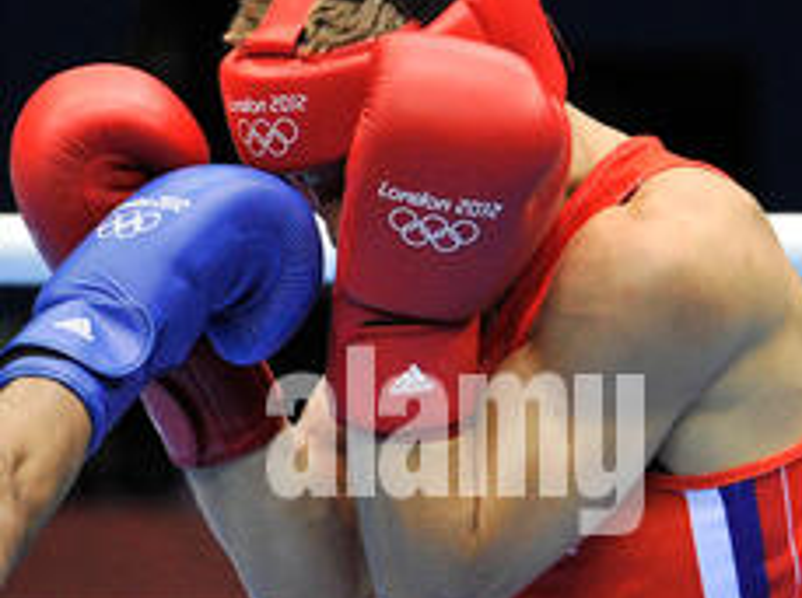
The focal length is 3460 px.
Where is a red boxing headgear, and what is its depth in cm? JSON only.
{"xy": [337, 78], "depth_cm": 234.7}
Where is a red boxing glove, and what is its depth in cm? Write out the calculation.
Pixel: (89, 183)
Endpoints: (64, 71), (229, 456)
Size in the image = sqrt((229 - 64)^2 + (456 - 71)^2) = 419 px
Real size: about 29.9 cm
Depth = focal length * real size / size in the image = 3460 * 29.9 / 419 = 246.9 cm
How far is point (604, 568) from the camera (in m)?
2.44
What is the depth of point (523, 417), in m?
2.38
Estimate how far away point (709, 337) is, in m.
2.38
